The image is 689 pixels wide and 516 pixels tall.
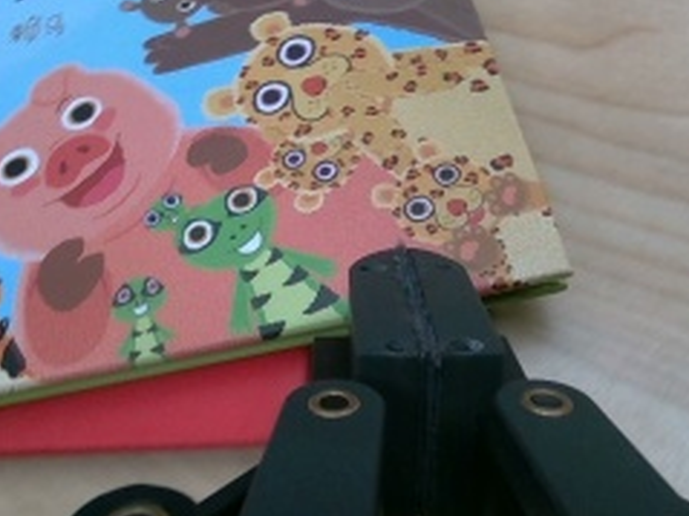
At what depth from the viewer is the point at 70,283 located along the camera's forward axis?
0.120 metres

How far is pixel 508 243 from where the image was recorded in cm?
10.0

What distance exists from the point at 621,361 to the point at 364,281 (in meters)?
0.059

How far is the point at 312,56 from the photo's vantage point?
14.5 cm

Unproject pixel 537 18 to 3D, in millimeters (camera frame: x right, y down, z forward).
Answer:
(50, -61, 160)

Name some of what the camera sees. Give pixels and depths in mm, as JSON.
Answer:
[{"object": "book", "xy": [30, 136], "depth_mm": 141}]

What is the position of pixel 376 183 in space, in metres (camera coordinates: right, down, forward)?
(0.006, -0.013, 0.112)

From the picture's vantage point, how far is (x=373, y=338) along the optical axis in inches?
2.96

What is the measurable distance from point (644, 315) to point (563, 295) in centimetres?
1.5

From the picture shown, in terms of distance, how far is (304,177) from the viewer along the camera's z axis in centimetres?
11.6

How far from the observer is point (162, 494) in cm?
5.7

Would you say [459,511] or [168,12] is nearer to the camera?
[459,511]

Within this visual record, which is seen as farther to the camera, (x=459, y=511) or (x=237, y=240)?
(x=237, y=240)

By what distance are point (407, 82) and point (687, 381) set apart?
80 millimetres

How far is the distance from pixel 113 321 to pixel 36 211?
27mm

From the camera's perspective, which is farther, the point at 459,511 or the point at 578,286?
the point at 578,286

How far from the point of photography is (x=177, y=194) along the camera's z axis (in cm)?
13.0

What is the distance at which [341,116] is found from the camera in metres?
0.124
